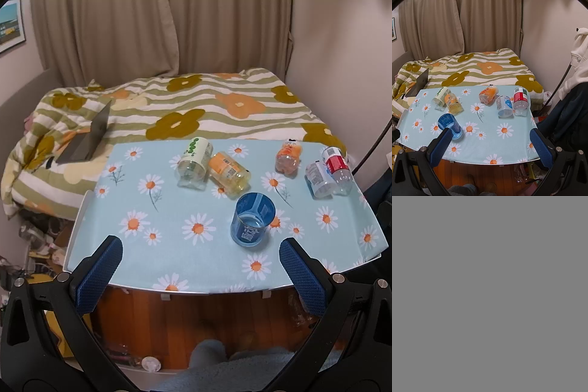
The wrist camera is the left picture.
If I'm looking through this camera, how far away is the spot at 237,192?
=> 0.389 m
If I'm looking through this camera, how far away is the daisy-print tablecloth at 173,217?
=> 0.374 m
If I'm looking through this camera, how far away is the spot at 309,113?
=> 0.843 m
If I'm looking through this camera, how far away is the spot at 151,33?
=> 0.982 m
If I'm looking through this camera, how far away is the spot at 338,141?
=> 0.603 m
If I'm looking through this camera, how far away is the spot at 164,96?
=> 1.072 m
